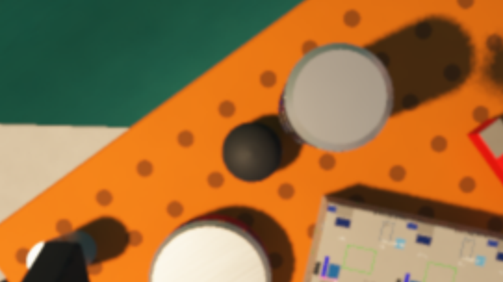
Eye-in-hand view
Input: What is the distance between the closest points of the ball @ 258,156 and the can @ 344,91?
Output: 7 millimeters
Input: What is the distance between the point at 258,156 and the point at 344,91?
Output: 107 millimeters
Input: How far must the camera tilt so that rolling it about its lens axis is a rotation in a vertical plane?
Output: 88 degrees
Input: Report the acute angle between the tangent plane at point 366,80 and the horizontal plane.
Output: 0 degrees
